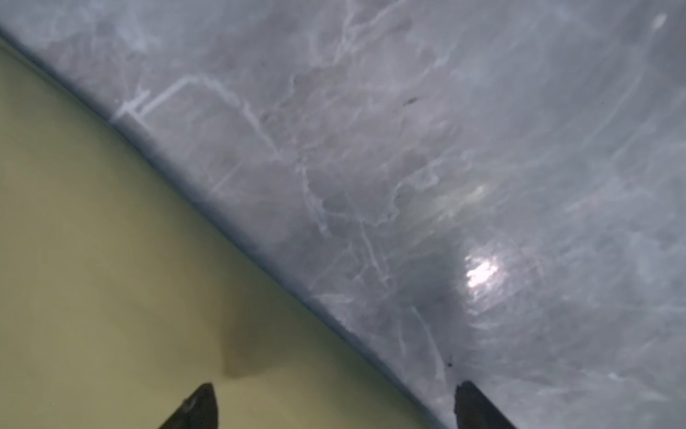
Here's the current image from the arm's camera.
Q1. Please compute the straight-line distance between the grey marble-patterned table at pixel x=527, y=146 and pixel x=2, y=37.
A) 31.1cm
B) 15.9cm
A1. B)

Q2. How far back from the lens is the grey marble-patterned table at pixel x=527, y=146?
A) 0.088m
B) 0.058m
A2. A)

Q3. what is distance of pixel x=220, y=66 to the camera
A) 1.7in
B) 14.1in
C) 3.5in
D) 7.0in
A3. C)

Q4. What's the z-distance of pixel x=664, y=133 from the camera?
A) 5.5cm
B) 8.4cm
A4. B)

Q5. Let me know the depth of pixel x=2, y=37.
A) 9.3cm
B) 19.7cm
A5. A)

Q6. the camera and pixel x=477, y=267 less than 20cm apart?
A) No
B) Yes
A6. B)

